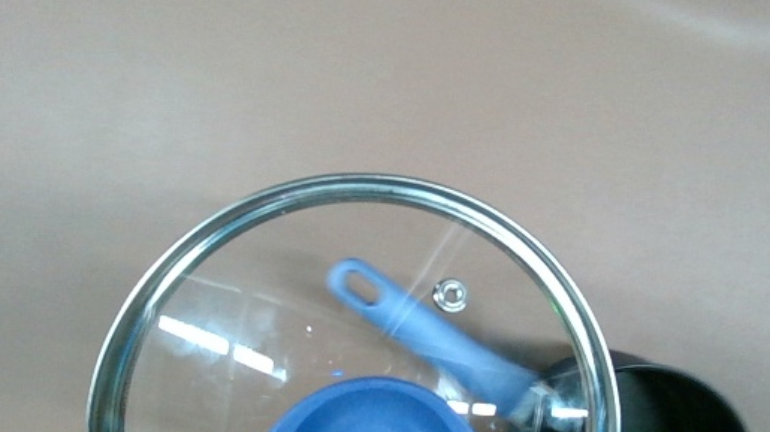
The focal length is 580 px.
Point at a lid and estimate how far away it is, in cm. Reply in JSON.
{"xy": [358, 331], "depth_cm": 46.9}
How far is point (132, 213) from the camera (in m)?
0.47
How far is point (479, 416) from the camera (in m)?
0.38
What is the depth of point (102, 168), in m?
0.47
